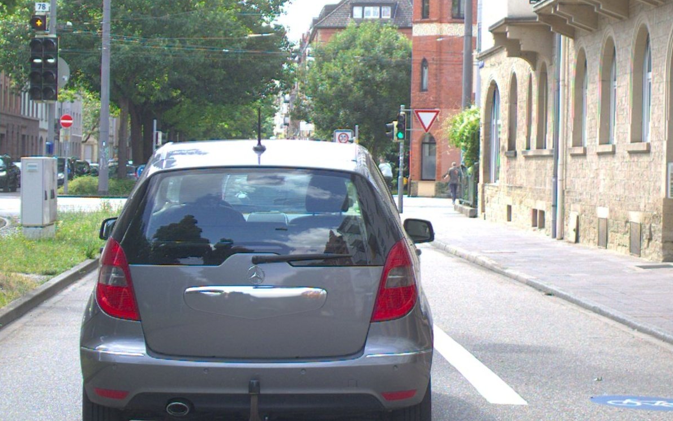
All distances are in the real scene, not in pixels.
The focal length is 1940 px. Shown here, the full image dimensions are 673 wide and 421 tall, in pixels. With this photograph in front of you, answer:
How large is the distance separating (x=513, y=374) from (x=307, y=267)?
5.15m

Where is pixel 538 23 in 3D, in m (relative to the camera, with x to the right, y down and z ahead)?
(4.26, -3.93, 41.06)

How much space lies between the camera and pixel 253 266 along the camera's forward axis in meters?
9.06

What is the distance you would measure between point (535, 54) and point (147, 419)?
35.2 m

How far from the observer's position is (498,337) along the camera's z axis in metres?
17.2

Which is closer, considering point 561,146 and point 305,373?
point 305,373

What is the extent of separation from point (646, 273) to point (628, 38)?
334 inches

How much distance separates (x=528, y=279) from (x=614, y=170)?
27.7 feet

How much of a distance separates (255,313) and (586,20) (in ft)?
91.2

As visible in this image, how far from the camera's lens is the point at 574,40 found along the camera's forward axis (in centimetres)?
4011

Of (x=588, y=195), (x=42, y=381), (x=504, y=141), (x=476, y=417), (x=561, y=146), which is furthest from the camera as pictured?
(x=504, y=141)

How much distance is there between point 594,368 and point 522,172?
34079 mm

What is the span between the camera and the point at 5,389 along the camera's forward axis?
12496mm

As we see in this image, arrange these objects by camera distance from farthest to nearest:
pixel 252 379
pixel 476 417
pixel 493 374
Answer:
pixel 493 374, pixel 476 417, pixel 252 379

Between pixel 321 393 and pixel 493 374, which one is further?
pixel 493 374

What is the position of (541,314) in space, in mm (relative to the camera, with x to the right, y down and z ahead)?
(2160, 1083, 20425)

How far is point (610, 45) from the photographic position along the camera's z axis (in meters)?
35.9

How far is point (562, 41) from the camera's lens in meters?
41.1

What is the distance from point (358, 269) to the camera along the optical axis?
358 inches

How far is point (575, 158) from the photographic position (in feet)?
129

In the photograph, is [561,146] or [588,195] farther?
[561,146]

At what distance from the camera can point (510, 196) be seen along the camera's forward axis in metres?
50.9

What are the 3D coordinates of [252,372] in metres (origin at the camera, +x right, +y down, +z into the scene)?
(-0.39, 0.75, 9.04)
